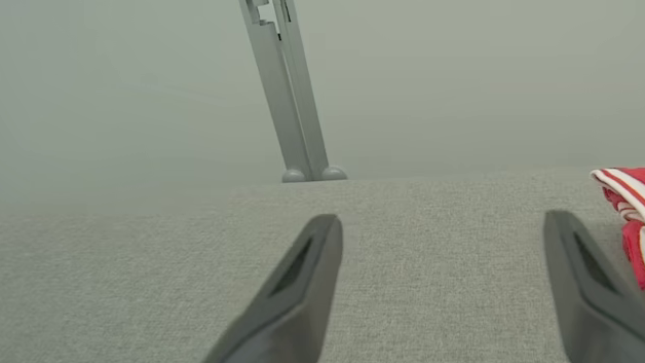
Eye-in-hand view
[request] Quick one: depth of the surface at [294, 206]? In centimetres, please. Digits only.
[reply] 46.1
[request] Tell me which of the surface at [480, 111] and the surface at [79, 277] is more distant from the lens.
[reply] surface at [480, 111]
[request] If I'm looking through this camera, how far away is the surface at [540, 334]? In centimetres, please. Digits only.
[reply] 26.2
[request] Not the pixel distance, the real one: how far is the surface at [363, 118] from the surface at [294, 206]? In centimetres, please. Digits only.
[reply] 35.1
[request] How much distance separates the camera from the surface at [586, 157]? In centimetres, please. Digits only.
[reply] 69.4
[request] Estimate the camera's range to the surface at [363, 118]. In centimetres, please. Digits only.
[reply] 78.0
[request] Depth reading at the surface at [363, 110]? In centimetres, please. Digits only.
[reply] 77.5
